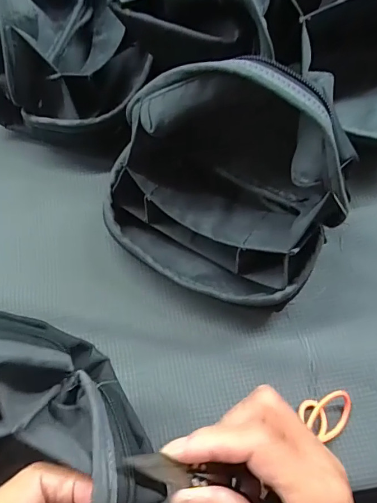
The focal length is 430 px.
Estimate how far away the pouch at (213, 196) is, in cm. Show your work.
Opposite edges: (106, 199), (349, 199)
Physical size ≈ 16.7 cm
Size in pixels = 349 - 106 = 243 px
Distance from the camera = focal length * physical size / size in pixels = 430 * 16.7 / 243 = 29.6 cm
